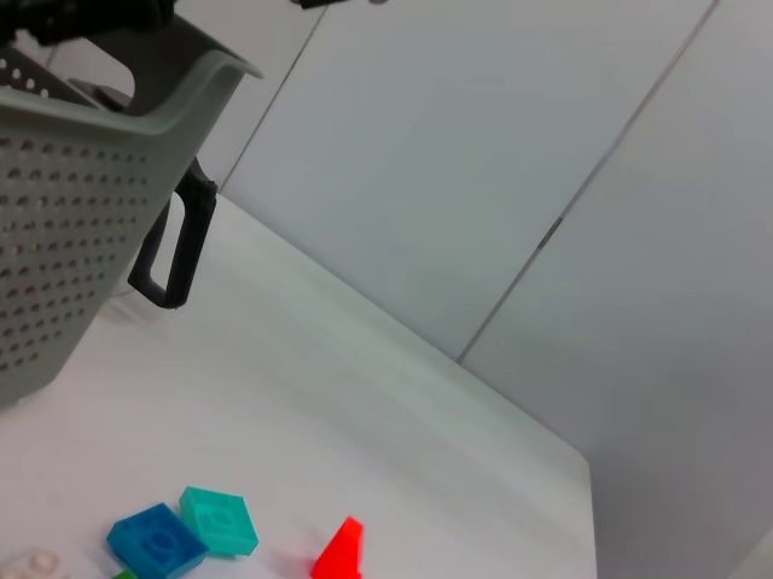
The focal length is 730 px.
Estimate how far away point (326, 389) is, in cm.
59.5
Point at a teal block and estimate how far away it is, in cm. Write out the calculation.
Location: (219, 519)
Edges: (183, 516), (255, 530)
Size in pixels = √((255 - 183)² + (530 - 516)²) = 73 px
True size ≈ 3.5 cm
Depth = focal length · true size / size in pixels = 730 · 3.5 / 73 = 35.0 cm
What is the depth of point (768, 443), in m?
0.829
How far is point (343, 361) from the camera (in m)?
0.677
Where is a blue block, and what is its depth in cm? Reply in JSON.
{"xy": [151, 542], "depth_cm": 31.0}
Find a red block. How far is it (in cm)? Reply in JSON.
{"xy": [339, 560], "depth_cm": 36.5}
